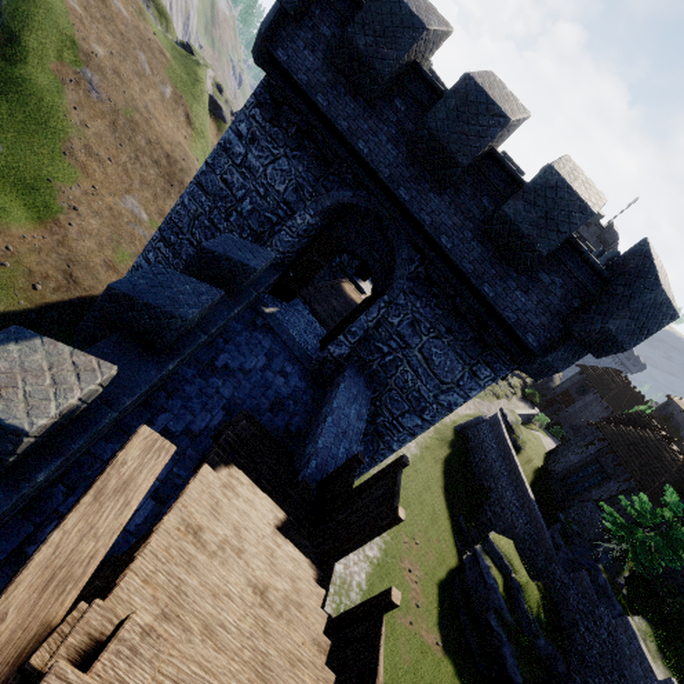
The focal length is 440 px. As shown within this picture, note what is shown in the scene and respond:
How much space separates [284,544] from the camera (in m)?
4.82

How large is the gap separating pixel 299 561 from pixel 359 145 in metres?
9.08

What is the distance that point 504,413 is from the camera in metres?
39.9

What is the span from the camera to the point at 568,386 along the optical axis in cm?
5820

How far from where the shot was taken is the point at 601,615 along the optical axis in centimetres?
2414

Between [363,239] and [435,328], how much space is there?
343 cm

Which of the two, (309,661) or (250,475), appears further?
(250,475)

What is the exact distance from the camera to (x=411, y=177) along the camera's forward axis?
10195mm

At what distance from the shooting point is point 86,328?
724 cm

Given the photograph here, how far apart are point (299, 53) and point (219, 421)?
28.4ft

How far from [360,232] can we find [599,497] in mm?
30901

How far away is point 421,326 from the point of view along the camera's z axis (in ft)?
37.2

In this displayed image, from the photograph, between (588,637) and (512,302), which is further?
(588,637)

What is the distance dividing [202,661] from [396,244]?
981 cm

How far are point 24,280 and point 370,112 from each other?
710 inches

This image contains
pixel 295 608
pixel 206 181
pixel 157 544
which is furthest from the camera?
pixel 206 181

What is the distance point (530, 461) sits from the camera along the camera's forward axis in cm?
3781

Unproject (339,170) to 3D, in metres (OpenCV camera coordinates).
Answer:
(-0.03, -4.34, 11.26)

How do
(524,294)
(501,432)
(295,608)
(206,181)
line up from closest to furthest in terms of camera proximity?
(295,608)
(524,294)
(206,181)
(501,432)

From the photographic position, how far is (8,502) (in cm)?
454

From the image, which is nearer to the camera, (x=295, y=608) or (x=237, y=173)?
(x=295, y=608)

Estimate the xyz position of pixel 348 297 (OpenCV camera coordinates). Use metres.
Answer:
(0.28, -1.82, 18.01)

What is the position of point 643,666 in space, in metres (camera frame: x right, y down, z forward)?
(15.25, 16.41, 21.63)
